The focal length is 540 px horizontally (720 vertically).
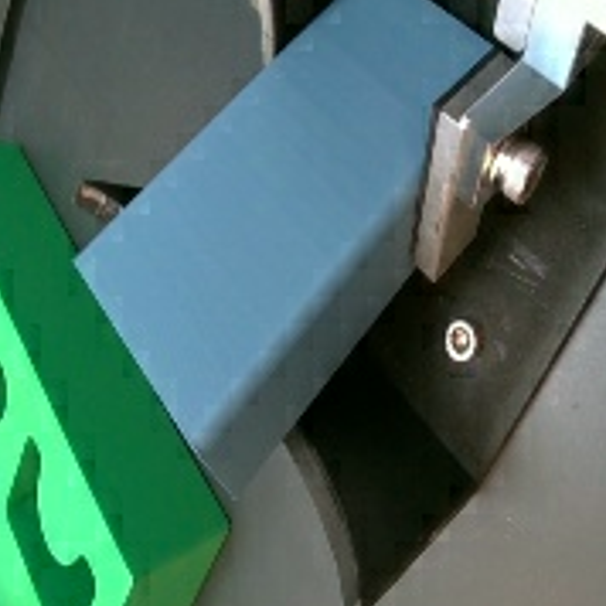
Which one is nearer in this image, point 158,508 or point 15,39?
point 158,508

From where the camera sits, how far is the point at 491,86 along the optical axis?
4.43 inches

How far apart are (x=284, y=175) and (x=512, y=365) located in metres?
0.078

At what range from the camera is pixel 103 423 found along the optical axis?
23.0cm

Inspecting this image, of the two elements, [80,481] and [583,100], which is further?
[80,481]

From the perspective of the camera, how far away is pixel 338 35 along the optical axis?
5.75 inches

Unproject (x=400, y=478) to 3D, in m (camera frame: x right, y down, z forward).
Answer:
(0.026, 0.035, 0.141)

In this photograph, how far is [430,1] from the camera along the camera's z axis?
0.146 metres

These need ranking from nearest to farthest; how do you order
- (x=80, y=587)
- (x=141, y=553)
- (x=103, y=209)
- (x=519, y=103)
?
(x=519, y=103) → (x=103, y=209) → (x=141, y=553) → (x=80, y=587)

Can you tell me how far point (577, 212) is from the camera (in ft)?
0.461

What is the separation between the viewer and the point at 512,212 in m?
0.151

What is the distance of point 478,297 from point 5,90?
1.047 ft

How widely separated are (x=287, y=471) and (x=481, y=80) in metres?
0.139

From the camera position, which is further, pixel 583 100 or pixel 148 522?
pixel 148 522

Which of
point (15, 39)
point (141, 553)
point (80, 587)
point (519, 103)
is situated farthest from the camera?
point (15, 39)

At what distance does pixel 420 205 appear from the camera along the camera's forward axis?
0.129 meters

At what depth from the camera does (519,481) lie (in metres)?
0.159

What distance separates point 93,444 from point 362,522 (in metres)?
0.140

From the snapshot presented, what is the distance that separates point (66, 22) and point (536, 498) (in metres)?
0.294

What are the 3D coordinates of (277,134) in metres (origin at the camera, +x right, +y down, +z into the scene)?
(-0.006, -0.032, 0.135)

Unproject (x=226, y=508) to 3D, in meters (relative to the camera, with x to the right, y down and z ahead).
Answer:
(-0.033, 0.066, 0.234)

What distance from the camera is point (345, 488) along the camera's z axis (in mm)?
127

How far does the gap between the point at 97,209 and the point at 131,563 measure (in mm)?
97
